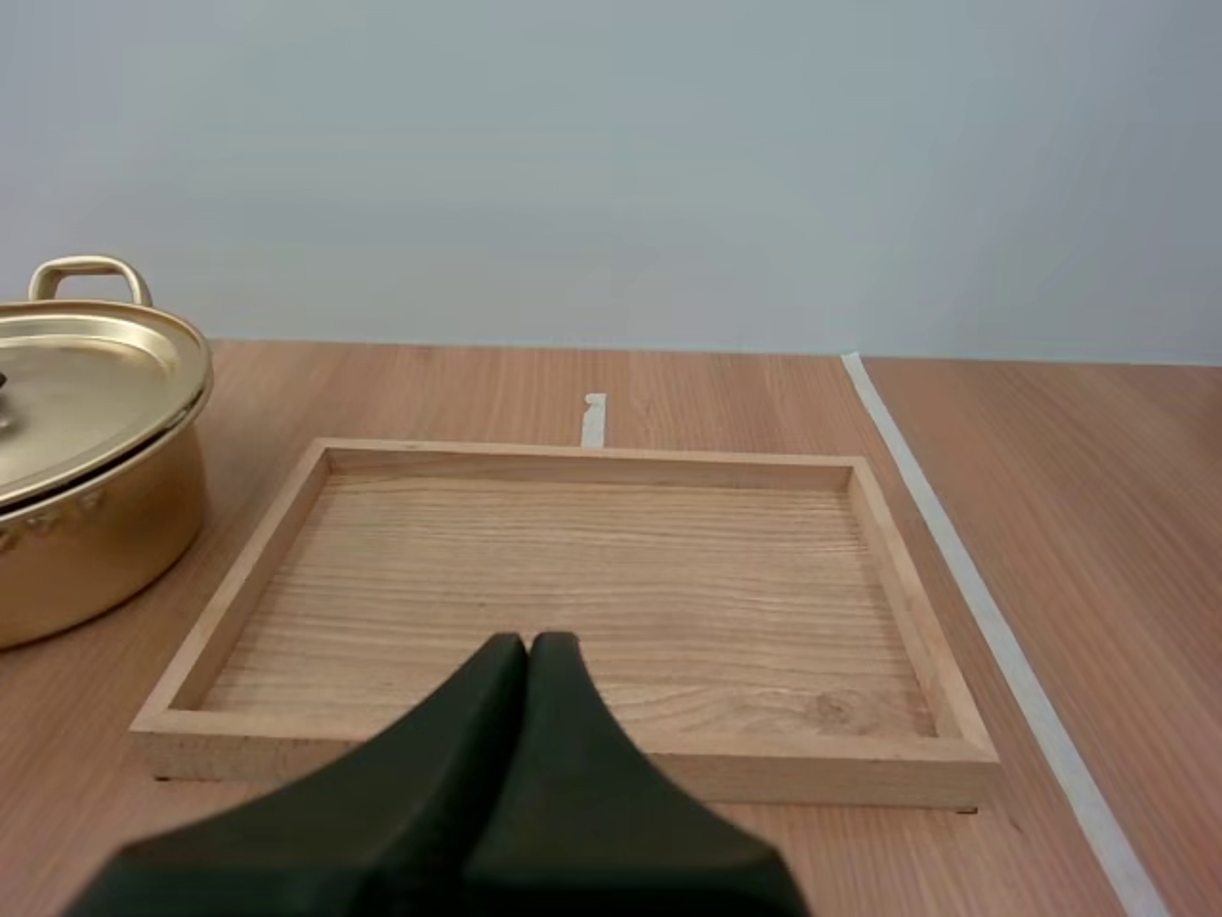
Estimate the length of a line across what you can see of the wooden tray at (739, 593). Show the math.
Physical span ≈ 25.9 cm
Edges: (207, 607), (942, 635)
Span in pixels = √((942 - 207)² + (635 - 607)²) = 736 px
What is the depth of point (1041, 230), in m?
0.43
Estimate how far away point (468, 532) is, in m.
0.32
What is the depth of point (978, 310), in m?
0.46
